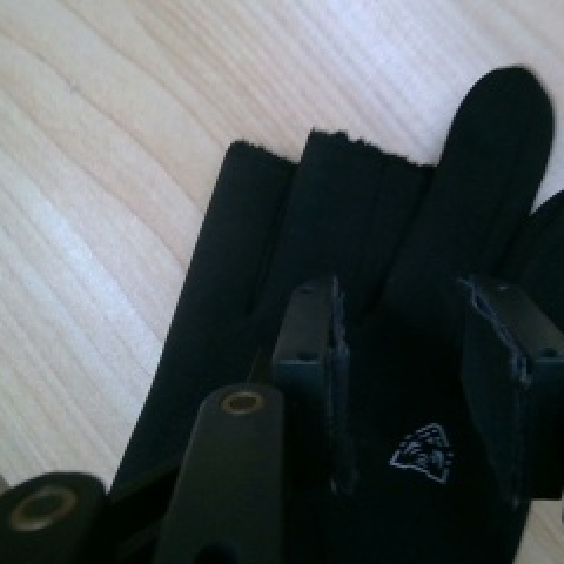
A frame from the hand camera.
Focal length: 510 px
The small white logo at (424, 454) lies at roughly 12 cm from the camera.
